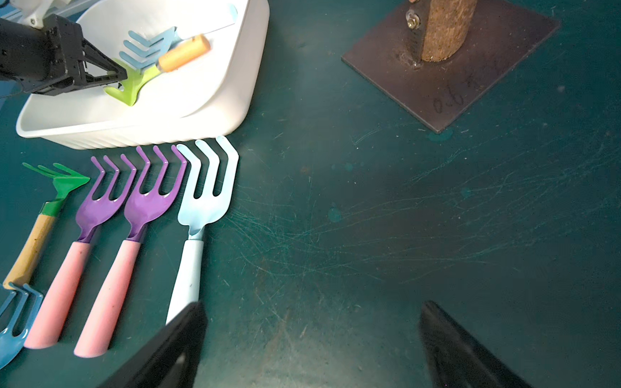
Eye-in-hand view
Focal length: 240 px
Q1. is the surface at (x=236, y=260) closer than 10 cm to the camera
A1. no

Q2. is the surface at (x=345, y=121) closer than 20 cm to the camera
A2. no

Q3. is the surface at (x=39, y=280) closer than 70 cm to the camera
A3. yes

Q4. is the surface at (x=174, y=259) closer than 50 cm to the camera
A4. yes

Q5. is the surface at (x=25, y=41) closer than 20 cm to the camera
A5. no

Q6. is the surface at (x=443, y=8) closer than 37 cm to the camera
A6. yes

